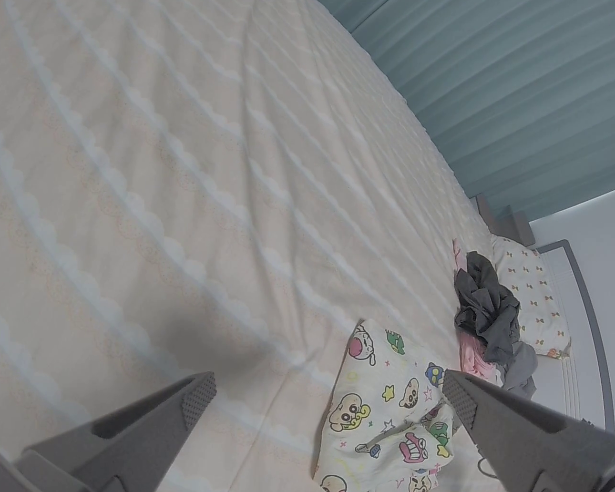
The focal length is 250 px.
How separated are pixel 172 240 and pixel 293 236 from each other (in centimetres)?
14.4

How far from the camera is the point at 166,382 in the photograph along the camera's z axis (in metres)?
0.169

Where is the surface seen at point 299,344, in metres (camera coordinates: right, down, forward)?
(-0.010, 0.109, 0.265)

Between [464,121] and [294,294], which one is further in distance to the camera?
[464,121]

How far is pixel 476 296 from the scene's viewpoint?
1.889 ft

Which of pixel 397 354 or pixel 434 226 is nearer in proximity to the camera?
pixel 397 354

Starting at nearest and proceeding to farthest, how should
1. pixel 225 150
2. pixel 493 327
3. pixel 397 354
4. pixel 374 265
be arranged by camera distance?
pixel 225 150
pixel 397 354
pixel 374 265
pixel 493 327

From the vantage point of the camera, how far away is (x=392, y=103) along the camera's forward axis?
83.8 cm

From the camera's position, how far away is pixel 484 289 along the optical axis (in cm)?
58.1

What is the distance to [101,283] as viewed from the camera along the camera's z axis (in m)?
0.164

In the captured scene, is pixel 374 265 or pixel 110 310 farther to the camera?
pixel 374 265

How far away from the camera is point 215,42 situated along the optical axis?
0.334 metres

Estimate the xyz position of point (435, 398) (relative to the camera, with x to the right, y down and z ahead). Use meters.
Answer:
(0.199, 0.242, 0.322)

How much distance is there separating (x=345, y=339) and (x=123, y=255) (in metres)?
0.265

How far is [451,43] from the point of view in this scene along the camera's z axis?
907 mm

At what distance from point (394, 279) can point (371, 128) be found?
1.324 ft

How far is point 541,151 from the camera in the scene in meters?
1.043

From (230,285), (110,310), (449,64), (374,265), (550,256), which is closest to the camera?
(110,310)

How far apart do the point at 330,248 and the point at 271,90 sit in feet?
0.951

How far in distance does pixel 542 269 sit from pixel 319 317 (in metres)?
1.490

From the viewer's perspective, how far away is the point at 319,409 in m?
0.248

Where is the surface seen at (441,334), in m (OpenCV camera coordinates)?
(0.295, 0.197, 0.485)

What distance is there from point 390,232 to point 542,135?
141.5 cm
